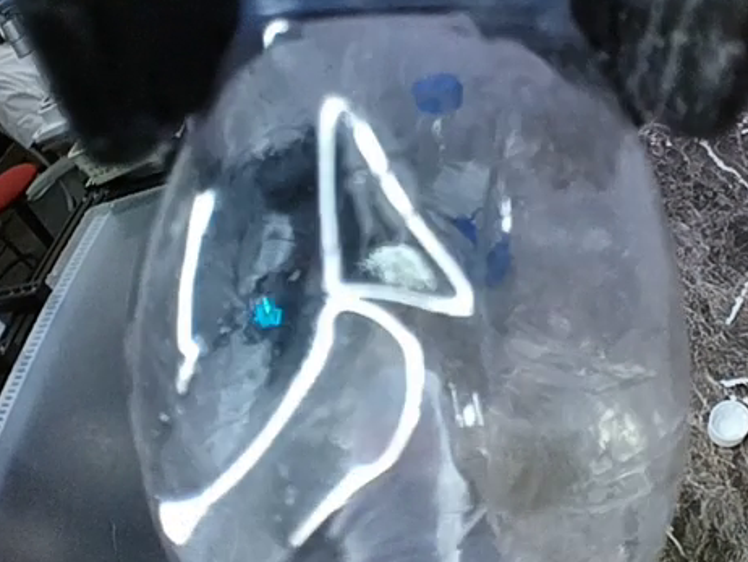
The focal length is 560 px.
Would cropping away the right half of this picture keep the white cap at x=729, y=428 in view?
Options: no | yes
no
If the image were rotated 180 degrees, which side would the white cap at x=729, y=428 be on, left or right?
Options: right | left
left
